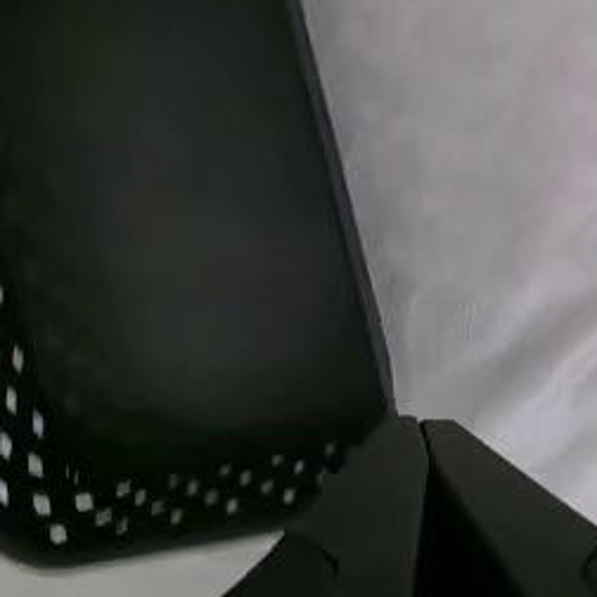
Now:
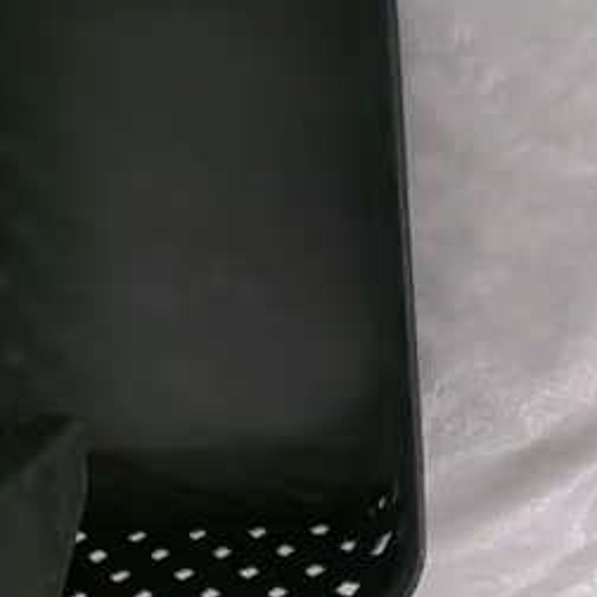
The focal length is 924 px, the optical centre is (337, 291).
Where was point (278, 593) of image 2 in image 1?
[289, 497]
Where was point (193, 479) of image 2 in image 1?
[217, 424]
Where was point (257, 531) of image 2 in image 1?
[276, 458]
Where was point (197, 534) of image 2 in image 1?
[226, 468]
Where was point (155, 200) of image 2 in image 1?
[146, 182]
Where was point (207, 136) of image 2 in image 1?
[180, 119]
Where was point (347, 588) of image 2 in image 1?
hidden
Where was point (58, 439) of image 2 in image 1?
on the gripper
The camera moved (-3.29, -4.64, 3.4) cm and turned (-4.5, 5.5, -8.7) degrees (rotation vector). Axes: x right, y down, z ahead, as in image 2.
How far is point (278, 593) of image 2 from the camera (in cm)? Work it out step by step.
Match in image 1: (289, 497)
Lens distortion: small
Corrected for the turn = (289, 497) rotated by (4.5, -5.5, 8.7) degrees = (176, 408)
Shift in y = 408 - 593 = -185 px
Pixels from centre = 408 - 291 = 117 px
Depth = (focal length · move down - pixels from centre · move ahead) / shift = (924 · (-4.64) - 117 · 3.4) / (-185) = (-4287.36 - 397.8) / (-185) = -4685.16 / (-185) = 25.3 cm
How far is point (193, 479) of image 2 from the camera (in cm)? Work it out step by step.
Match in image 1: (217, 424)
Lens distortion: small
Corrected for the turn = (217, 424) rotated by (4.5, -5.5, 8.7) degrees = (113, 326)
Shift in y = 326 - 479 = -153 px
Pixels from centre = 326 - 291 = 35 px
Depth = (focal length · move down - pixels from centre · move ahead) / shift = (924 · (-4.64) - 35 · 3.4) / (-153) = (-4287.36 - 119) / (-153) = -4406.36 / (-153) = 28.8 cm
